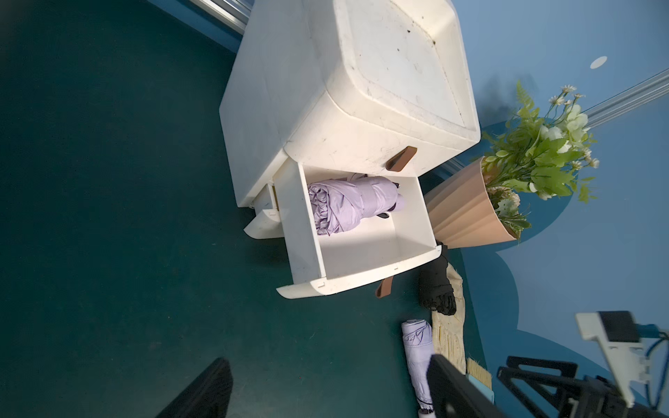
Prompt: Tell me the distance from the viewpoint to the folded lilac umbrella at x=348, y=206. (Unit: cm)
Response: About 28.1 centimetres

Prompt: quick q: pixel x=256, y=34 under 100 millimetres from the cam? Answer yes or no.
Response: No

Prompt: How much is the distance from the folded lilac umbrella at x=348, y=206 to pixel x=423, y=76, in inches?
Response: About 6.9 inches

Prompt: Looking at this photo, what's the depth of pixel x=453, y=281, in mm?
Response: About 630 millimetres

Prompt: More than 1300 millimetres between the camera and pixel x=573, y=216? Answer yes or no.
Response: No

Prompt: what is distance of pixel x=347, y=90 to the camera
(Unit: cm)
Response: About 17.3 centimetres

